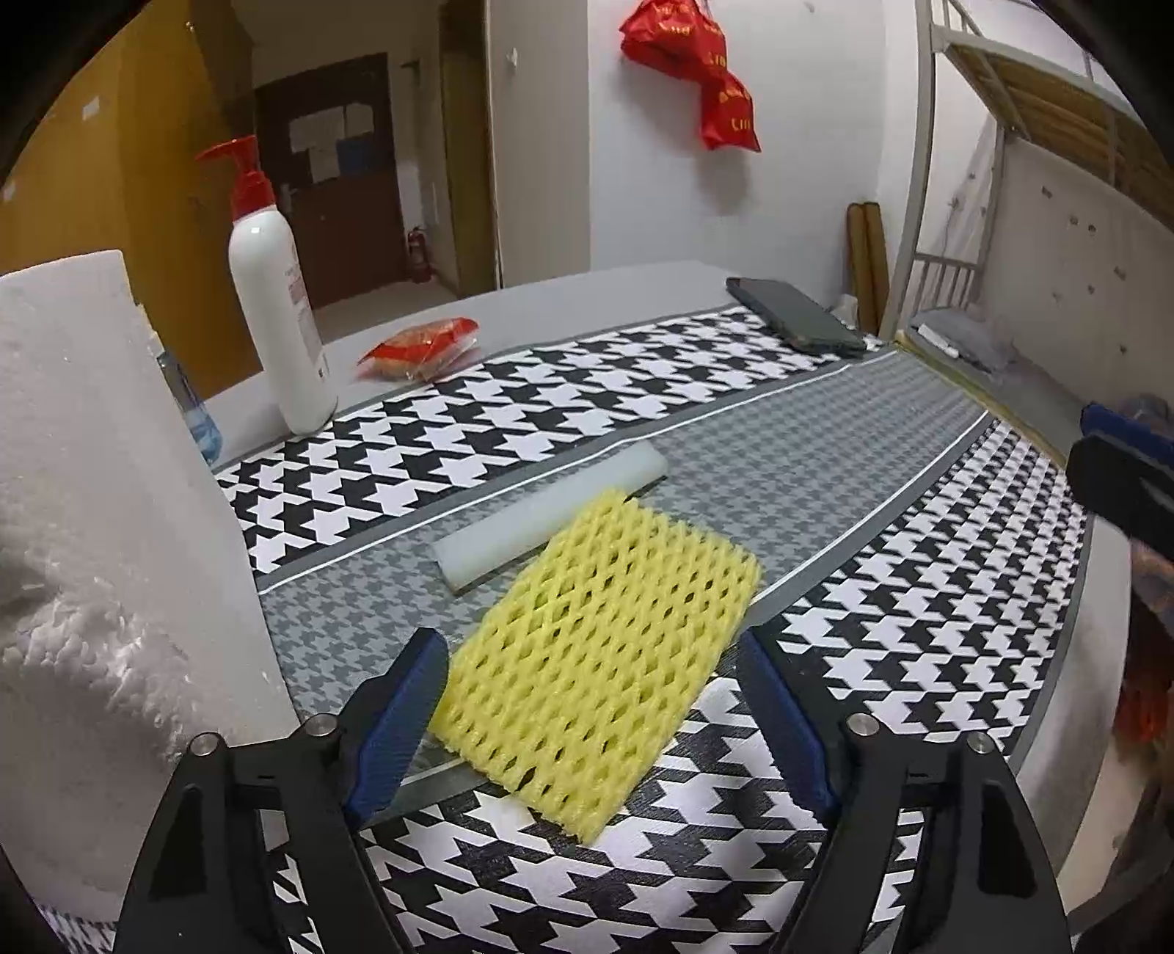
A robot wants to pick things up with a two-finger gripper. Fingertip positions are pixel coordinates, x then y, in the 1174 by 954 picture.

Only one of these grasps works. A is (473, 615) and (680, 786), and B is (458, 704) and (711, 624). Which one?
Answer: A

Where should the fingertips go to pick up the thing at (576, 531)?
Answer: [[500, 585], [723, 717]]

